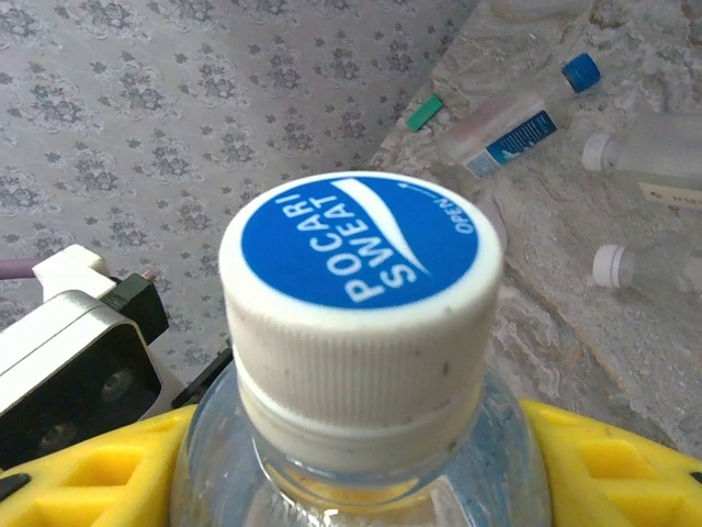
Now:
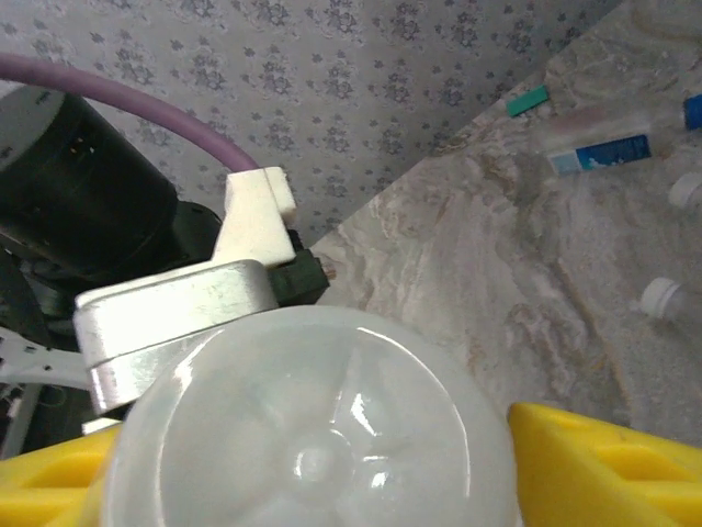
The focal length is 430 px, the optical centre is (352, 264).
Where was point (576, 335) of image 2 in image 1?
[545, 329]
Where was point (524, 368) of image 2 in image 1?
[506, 380]
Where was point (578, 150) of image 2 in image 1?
[489, 147]
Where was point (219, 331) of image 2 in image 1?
moved
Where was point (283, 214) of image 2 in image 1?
moved
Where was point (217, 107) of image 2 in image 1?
[117, 206]
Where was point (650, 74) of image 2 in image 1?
[526, 56]
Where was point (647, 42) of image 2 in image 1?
[513, 30]
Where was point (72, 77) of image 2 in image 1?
moved
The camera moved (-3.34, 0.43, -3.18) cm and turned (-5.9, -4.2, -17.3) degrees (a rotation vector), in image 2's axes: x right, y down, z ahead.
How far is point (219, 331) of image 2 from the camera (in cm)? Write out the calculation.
Match in image 1: it moved, so can't triangulate
Estimated depth: about 7.5 cm
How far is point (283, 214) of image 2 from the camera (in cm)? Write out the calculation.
Match in image 1: it moved, so can't triangulate
Estimated depth: about 11.5 cm
